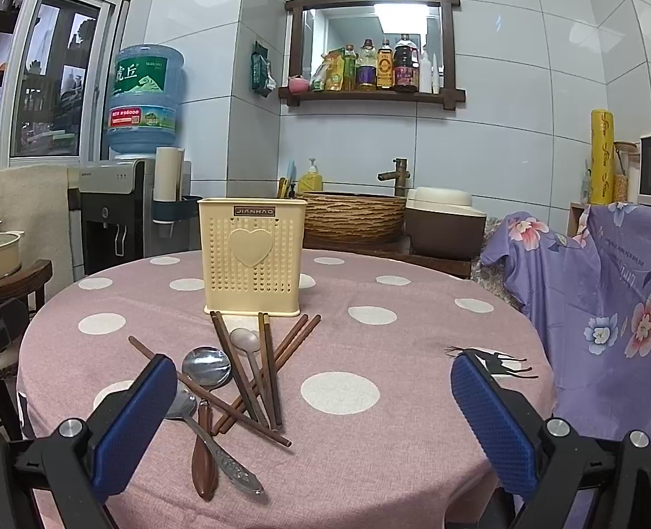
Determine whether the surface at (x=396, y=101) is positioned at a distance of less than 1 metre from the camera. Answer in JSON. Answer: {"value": false}
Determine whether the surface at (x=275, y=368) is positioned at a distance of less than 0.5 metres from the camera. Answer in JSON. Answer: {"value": true}
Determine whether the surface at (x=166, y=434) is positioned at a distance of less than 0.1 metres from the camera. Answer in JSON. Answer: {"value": false}
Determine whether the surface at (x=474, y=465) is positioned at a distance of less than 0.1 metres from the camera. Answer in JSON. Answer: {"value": false}
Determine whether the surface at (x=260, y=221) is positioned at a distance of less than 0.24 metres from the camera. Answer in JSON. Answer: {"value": false}
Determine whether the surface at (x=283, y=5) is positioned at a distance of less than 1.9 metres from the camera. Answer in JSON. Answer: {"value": true}
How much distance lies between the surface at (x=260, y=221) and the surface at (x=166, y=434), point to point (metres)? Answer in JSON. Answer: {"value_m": 0.283}
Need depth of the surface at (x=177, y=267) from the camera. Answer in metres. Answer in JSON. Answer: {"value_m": 0.665}
